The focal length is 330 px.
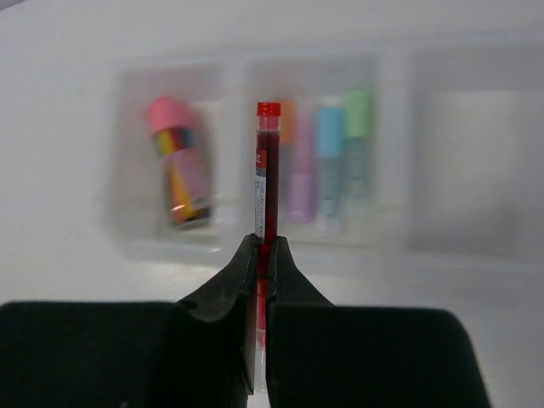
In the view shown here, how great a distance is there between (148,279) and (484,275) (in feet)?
1.053

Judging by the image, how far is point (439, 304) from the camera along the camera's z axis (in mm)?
286

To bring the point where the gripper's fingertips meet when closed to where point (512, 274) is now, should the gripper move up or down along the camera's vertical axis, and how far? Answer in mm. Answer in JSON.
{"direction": "down", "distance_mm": 41}

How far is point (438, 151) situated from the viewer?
0.296 meters

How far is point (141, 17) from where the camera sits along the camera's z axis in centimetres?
38.7

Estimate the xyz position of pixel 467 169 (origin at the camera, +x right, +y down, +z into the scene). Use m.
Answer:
(0.164, -0.028, 0.289)

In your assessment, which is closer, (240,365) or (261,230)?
(240,365)

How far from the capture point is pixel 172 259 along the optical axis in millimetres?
347

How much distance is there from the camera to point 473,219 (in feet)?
0.933

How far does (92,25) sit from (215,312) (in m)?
0.463

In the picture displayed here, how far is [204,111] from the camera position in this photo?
354 millimetres

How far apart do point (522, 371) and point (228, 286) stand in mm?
299

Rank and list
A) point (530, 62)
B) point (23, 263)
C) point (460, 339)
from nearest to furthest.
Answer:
point (460, 339) → point (530, 62) → point (23, 263)

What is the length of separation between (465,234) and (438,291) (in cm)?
5.5

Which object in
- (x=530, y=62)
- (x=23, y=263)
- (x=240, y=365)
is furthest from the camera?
(x=23, y=263)

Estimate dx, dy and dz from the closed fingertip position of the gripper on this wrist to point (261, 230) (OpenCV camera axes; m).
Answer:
(-0.001, -0.007, -0.016)

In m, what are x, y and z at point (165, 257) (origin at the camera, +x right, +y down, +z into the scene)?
(-0.120, 0.059, 0.349)

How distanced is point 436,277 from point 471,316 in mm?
42

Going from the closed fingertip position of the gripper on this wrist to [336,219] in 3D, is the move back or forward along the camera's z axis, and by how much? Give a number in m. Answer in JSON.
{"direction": "forward", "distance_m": 0.157}

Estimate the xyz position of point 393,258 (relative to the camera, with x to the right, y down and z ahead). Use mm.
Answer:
(102, 51, 297)

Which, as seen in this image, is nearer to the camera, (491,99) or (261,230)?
(261,230)

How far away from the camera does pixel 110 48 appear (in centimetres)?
39.3

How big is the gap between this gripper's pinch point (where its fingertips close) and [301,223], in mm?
169

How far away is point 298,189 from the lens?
316mm

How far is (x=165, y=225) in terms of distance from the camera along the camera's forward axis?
0.352 meters

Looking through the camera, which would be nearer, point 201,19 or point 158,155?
point 158,155

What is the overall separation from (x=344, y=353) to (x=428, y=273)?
29.2 centimetres
